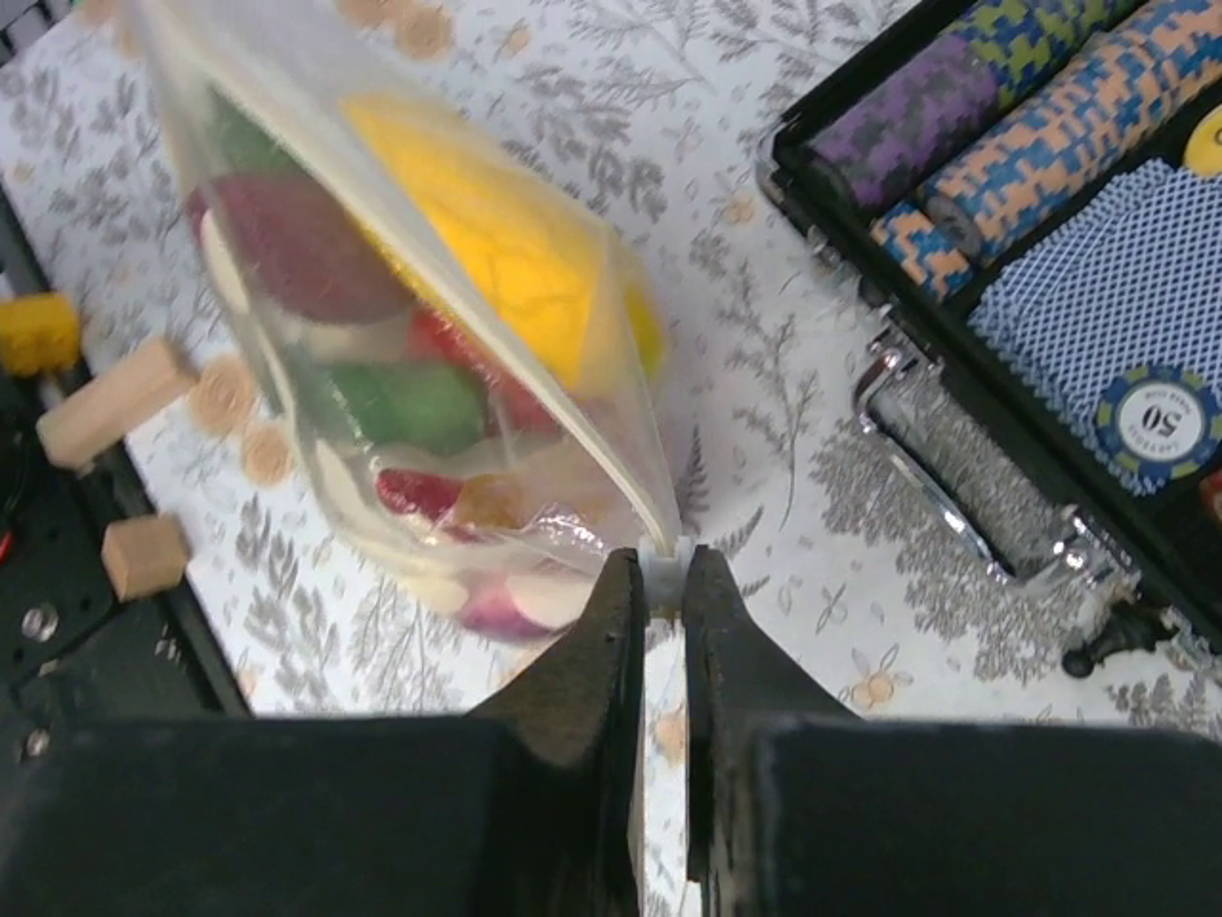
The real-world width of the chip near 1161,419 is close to forty millimetres.
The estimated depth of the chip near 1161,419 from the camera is two hundred eighty-three millimetres.
